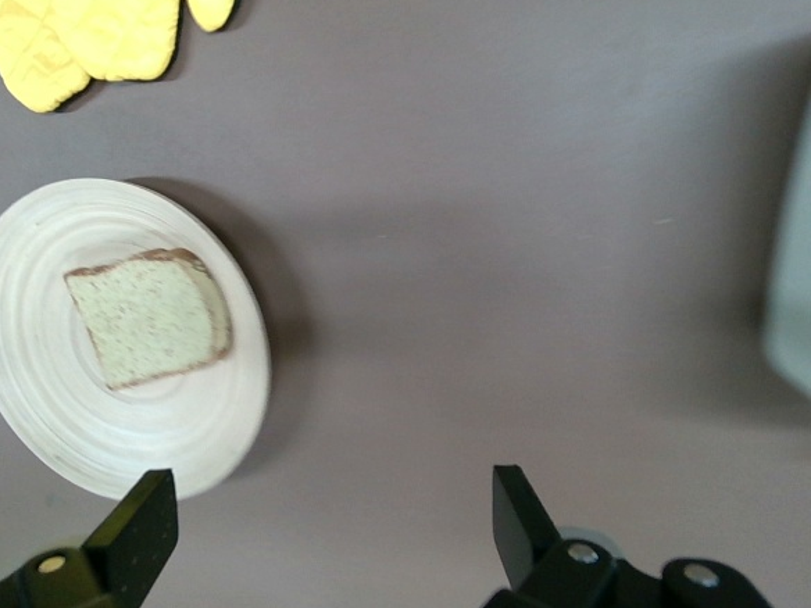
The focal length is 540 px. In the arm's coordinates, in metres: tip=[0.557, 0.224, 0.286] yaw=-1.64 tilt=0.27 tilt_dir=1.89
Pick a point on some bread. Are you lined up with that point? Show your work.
Bread: pixel (152, 307)
Where the gripper would land: (440, 281)
Error right in the image ≈ -0.239 m
Error up in the image ≈ -0.023 m
Image right, in the arm's axes = (cos(yaw), sin(yaw)) = (cos(-1.64), sin(-1.64)) = (-0.069, -0.998)
Image up, in the arm's axes = (-sin(yaw), cos(yaw)) = (0.998, -0.069)
Move = error right × image right + error up × image up = -0.239 × (-0.069, -0.998) + (-0.023) × (0.998, -0.069) = (-0.006, 0.240) m
Goal = tip + move = (0.557, 0.224) + (-0.006, 0.240) = (0.551, 0.464) m
Length of the move = √((-0.006)² + 0.240²) = 0.240 m
Lined up (within 0.02 m)? 0.240 ≥ 0.02, so no
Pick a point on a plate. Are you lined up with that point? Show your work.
Plate: pixel (192, 424)
Where the gripper would land: (440, 281)
Error right in the image ≈ -0.220 m
Error up in the image ≈ -0.136 m
Image right, in the arm's axes = (cos(yaw), sin(yaw)) = (cos(-1.64), sin(-1.64)) = (-0.069, -0.998)
Image up, in the arm's axes = (-sin(yaw), cos(yaw)) = (0.998, -0.069)
Move = error right × image right + error up × image up = -0.220 × (-0.069, -0.998) + (-0.136) × (0.998, -0.069) = (-0.121, 0.229) m
Goal = tip + move = (0.557, 0.224) + (-0.121, 0.229) = (0.436, 0.453) m
Length of the move = √((-0.121)² + 0.229²) = 0.259 m
Lined up (within 0.02 m)? 0.259 ≥ 0.02, so no
